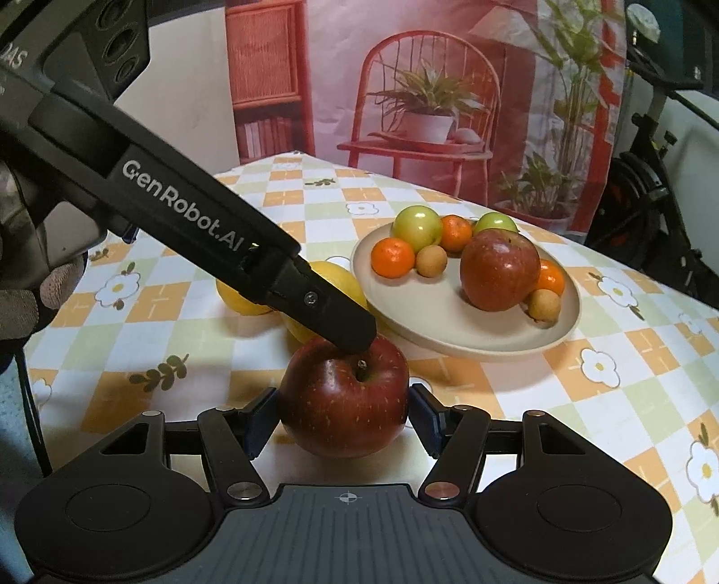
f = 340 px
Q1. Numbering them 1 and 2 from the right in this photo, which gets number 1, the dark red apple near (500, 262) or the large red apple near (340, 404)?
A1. the dark red apple

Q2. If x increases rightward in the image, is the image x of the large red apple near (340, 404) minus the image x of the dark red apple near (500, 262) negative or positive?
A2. negative

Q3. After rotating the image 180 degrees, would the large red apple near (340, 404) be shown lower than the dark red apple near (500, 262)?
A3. no

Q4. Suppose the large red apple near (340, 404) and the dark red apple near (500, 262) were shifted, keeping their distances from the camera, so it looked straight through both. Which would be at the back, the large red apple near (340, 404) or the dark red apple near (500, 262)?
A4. the dark red apple

